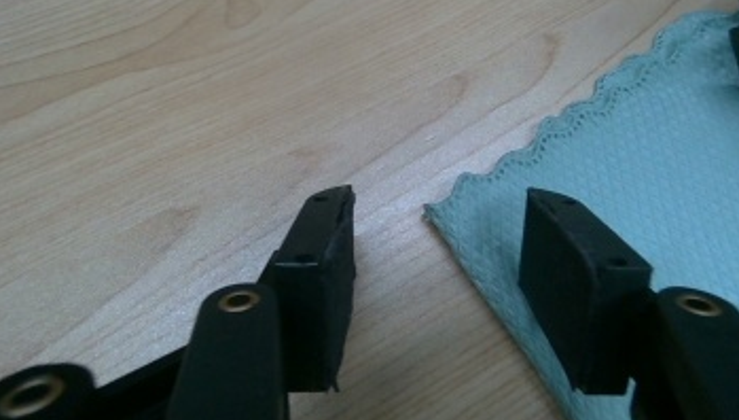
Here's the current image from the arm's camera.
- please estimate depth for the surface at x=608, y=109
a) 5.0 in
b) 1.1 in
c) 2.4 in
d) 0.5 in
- a
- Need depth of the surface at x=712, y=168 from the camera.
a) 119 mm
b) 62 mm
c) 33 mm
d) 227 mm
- a
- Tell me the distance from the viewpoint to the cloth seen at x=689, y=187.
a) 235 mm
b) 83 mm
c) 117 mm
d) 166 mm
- c
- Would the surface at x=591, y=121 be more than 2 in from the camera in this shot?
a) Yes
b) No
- a
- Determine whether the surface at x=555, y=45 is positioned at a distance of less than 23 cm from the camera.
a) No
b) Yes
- b
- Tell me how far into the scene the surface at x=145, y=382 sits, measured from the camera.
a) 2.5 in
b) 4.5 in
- a
